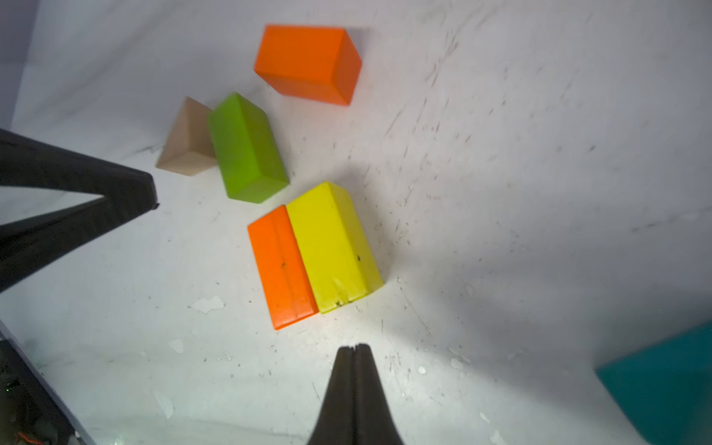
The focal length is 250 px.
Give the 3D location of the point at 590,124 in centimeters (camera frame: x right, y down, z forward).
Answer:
(11.3, -4.1, 11.8)

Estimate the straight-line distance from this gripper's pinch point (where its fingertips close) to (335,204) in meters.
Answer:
0.068

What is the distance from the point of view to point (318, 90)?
0.155m

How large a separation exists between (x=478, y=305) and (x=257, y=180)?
141 millimetres

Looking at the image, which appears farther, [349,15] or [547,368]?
[349,15]

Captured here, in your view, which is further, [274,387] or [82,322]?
[82,322]

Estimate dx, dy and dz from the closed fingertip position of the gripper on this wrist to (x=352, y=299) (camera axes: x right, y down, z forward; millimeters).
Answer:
(0, -13, 27)

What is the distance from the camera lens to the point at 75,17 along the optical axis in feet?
1.095

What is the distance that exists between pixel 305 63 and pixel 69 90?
38.6 centimetres

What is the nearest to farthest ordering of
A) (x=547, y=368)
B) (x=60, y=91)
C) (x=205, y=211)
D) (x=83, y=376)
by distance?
(x=547, y=368) < (x=205, y=211) < (x=83, y=376) < (x=60, y=91)

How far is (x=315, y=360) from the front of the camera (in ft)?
0.524

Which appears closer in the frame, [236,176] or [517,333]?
[517,333]

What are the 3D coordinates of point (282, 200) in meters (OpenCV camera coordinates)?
(-0.050, -0.011, 0.180)

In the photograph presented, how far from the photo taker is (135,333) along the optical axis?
9.02 inches

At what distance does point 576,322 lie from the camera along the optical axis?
0.114 metres

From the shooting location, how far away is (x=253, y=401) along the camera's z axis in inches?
6.88

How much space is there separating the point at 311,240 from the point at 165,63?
9.87 inches

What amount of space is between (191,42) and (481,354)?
32.5 cm

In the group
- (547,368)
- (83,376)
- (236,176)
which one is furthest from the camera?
(83,376)

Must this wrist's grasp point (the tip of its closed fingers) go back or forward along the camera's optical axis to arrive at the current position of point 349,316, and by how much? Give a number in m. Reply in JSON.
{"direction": "forward", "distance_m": 0.059}

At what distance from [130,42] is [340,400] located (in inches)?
15.44

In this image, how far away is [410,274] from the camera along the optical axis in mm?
143

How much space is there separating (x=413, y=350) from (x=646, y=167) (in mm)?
133

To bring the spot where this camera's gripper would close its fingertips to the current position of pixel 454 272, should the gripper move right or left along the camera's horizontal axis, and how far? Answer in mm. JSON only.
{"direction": "right", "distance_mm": 55}

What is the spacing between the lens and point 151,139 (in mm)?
245

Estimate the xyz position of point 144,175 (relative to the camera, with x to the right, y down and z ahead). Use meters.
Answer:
(-0.092, -0.017, 0.110)

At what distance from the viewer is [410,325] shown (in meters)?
0.140
